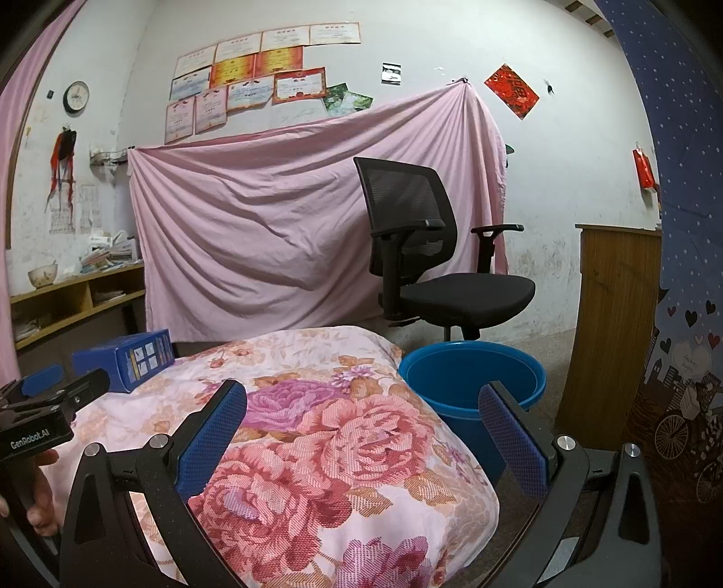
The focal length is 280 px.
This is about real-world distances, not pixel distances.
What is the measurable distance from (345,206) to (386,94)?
67.1 cm

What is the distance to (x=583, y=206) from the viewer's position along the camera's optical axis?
1.352 meters

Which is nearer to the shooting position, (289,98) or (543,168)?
(289,98)

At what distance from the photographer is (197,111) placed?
1.057 m

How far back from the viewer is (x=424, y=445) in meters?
0.229

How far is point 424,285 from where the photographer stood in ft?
2.971

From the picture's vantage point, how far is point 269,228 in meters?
1.199

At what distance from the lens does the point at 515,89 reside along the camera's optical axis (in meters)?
1.151

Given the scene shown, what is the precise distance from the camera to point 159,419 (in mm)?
262

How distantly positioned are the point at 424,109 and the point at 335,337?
4.232 ft

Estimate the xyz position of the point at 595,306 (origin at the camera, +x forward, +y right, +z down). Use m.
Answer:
(0.605, 0.706, 0.015)

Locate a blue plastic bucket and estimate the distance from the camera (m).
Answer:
(470, 385), 0.552 m

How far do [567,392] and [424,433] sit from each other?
0.842 m

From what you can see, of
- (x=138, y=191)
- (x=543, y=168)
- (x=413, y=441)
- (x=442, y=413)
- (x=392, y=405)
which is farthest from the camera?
(x=543, y=168)

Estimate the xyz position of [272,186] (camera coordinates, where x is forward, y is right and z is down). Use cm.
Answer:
(115.9, -39.6, -53.0)

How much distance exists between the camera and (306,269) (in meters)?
1.241

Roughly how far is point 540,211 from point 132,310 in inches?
98.64

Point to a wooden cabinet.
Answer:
(615,316)

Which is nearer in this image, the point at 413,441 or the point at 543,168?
the point at 413,441
